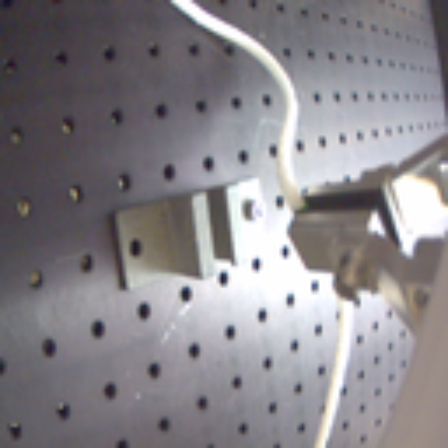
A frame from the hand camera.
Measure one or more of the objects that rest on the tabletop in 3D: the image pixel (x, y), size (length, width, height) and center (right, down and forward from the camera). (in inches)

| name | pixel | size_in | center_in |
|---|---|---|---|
| metal bracket | [187, 236] | [3.4, 1.2, 1.1] | [-0.3, 0.1, 7.2] |

